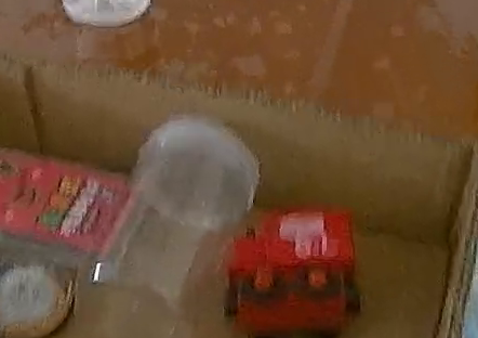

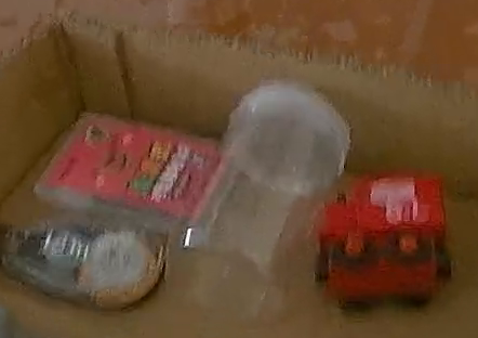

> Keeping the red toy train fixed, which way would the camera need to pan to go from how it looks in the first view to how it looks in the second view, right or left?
left
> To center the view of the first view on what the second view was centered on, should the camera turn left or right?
left
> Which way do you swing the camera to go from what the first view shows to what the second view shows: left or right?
left
